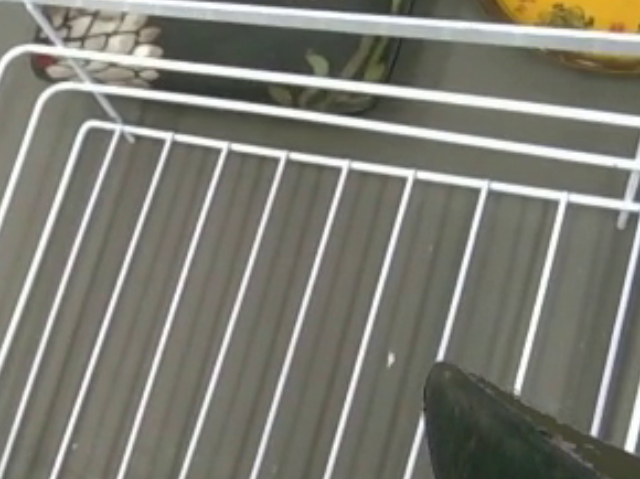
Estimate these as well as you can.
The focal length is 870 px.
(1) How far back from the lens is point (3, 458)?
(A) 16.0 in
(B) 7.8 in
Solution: (A) 16.0 in
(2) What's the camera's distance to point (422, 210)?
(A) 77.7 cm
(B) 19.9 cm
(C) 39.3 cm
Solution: (C) 39.3 cm
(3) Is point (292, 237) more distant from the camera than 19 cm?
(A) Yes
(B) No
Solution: (A) Yes
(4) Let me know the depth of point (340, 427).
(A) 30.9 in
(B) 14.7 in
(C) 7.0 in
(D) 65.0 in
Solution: (B) 14.7 in
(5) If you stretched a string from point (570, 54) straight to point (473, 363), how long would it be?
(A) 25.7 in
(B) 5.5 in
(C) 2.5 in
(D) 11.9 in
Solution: (B) 5.5 in
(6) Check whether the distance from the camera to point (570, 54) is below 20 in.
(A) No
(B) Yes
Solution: (B) Yes
